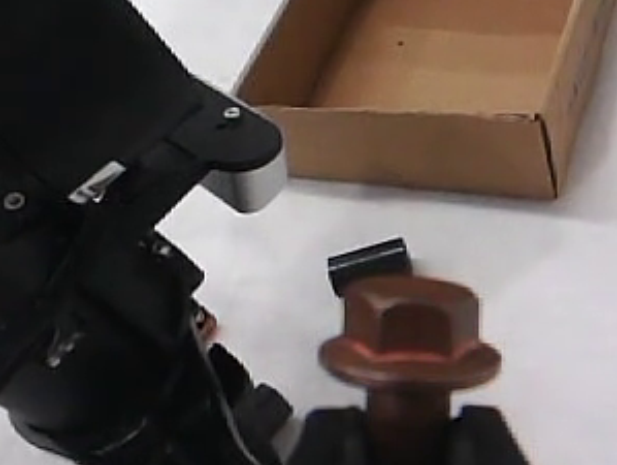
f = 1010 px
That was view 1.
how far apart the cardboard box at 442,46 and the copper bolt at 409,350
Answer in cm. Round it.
~41 centimetres

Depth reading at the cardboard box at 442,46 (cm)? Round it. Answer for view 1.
~50 centimetres

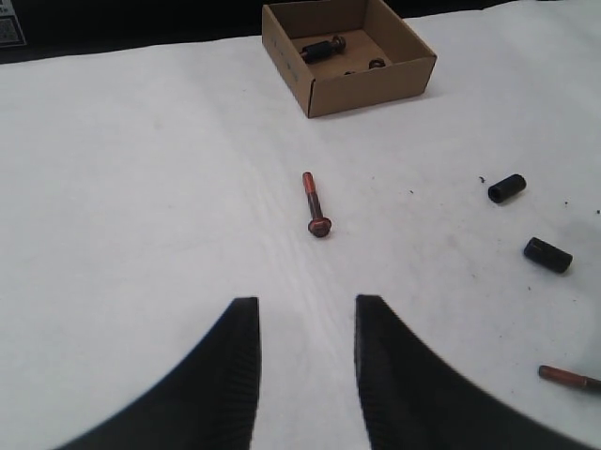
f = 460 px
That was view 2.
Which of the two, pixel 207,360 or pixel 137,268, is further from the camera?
pixel 137,268

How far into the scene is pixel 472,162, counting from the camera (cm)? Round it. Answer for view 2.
~48 centimetres

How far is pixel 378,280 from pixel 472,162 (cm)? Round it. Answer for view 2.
~19 centimetres

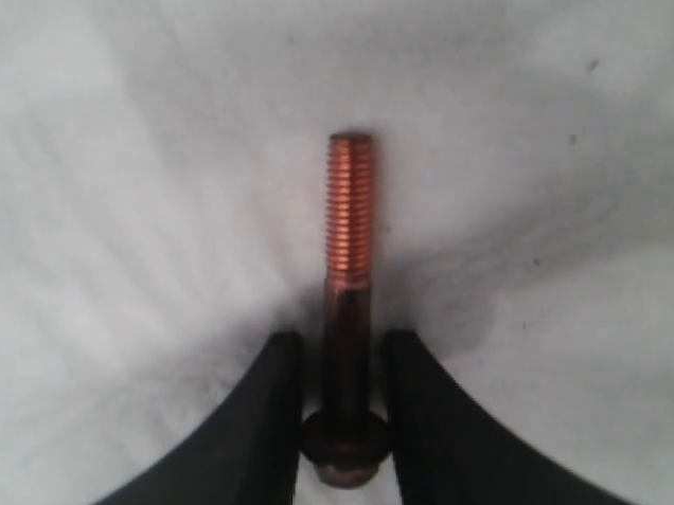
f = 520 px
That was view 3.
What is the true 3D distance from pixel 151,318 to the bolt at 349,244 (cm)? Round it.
~5 centimetres

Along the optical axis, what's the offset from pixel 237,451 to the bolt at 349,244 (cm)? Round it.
~3 centimetres

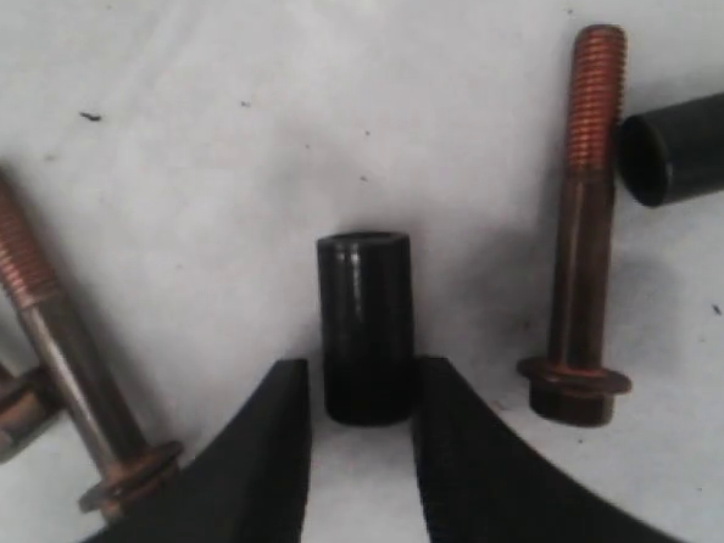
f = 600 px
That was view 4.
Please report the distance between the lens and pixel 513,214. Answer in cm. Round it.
~12 centimetres

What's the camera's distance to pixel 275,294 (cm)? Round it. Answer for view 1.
~43 centimetres

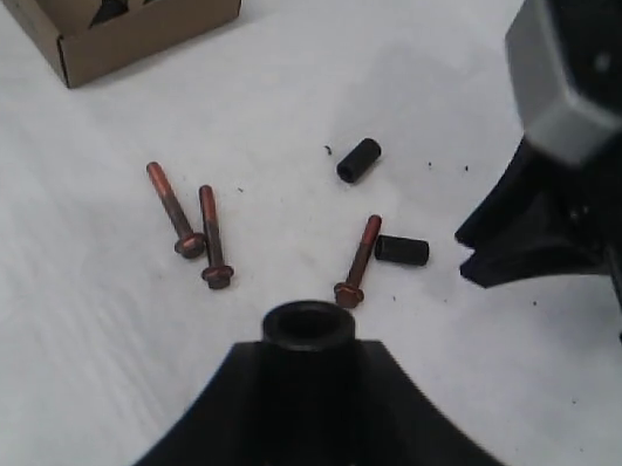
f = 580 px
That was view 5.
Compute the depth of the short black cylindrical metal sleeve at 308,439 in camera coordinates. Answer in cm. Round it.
~11 centimetres

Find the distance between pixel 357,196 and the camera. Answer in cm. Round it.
~42 centimetres

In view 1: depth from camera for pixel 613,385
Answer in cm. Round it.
~36 centimetres

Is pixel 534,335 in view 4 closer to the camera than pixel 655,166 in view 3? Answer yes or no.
no

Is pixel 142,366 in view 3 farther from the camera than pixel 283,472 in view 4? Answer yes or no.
yes

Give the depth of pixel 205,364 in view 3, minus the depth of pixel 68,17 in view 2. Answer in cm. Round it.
-40 centimetres

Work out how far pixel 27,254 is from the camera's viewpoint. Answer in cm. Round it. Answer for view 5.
~34 centimetres

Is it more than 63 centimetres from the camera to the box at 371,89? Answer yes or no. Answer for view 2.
no

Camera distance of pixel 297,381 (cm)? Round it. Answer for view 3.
~11 centimetres

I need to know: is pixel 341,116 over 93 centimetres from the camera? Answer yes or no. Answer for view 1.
no

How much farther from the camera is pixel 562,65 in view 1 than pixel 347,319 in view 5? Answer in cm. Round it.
29 centimetres

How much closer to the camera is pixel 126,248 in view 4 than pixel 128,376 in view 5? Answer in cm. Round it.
21 centimetres

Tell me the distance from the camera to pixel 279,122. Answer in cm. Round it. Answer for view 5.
~43 centimetres

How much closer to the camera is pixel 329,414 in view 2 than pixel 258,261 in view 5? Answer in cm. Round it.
8 centimetres

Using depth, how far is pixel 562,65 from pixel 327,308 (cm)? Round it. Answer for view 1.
~14 centimetres

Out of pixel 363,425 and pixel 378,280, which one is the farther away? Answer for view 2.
pixel 378,280

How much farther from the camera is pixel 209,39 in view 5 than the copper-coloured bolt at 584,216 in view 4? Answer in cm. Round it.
34 centimetres

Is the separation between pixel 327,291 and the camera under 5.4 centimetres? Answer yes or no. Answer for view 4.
no

